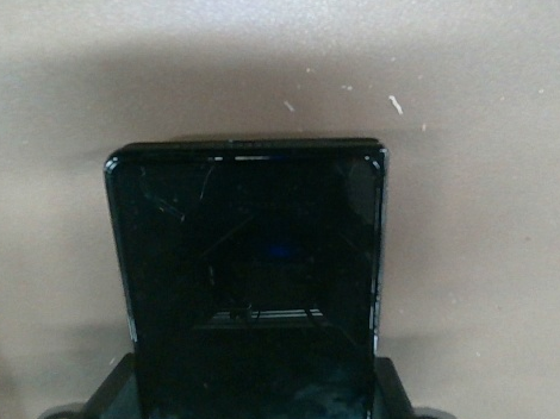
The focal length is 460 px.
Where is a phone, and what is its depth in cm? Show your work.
Position in the image: (248, 241)
Opposite edges: (129, 316), (377, 313)
Size in pixels = √((377 - 129)² + (316 - 313)²) = 248 px
Physical size ≈ 7.1 cm
Depth = focal length × physical size / size in pixels = 460 × 7.1 / 248 = 13.2 cm
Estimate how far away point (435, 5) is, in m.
0.12
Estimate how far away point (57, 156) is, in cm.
12.9
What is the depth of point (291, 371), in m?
0.14
